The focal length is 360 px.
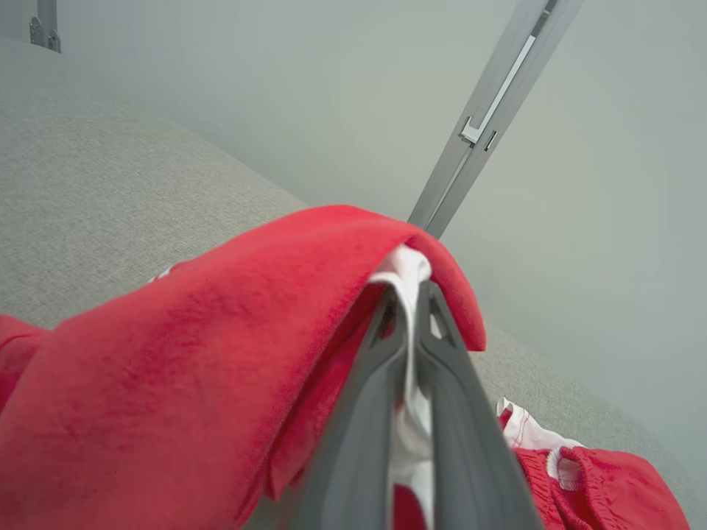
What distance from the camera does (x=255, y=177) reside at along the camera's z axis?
0.410 meters

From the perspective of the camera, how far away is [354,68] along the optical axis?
1.826 ft

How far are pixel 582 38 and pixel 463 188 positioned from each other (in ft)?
0.811

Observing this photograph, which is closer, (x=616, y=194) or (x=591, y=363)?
(x=616, y=194)

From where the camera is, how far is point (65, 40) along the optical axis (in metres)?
0.784

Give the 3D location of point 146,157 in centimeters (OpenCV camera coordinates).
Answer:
(-19.1, -10.0, 35.7)

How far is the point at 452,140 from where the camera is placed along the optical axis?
53.9 centimetres

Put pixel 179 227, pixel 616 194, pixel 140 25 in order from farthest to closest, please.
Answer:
pixel 140 25, pixel 616 194, pixel 179 227

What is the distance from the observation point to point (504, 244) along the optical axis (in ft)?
1.867

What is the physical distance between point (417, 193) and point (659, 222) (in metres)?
0.352

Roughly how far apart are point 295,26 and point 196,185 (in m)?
0.371

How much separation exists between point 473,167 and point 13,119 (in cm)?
52.2

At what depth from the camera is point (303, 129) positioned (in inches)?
25.26

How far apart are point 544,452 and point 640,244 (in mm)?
406

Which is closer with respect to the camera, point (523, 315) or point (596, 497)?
point (596, 497)

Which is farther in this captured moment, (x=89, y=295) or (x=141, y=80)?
(x=141, y=80)

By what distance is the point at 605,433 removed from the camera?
0.304 m

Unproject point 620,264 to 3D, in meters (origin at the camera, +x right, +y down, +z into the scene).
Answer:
(0.397, 0.000, 0.492)

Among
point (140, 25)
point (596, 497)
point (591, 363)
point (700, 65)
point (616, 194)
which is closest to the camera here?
point (596, 497)

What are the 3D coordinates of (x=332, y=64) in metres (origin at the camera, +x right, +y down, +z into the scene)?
(-0.032, -0.315, 0.569)

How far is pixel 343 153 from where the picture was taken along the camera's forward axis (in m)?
0.627

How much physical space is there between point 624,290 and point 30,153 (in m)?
0.707

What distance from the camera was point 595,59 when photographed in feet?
1.352
